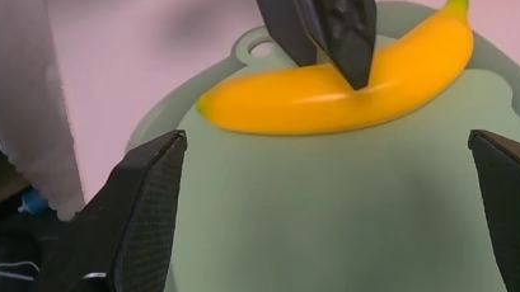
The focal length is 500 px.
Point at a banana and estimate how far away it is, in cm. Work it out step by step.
Position in the image: (305, 99)
Edges: (232, 130), (473, 36)
Span in pixels = √((473 − 232)² + (130 − 36)²) = 259 px
True span ≈ 13.5 cm
Distance = focal length × true span / span in pixels = 500 × 13.5 / 259 = 26.1 cm
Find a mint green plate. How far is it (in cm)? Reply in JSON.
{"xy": [338, 245], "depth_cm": 21.1}
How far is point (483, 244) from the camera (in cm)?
19.6
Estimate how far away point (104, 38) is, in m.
0.362
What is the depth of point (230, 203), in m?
0.239
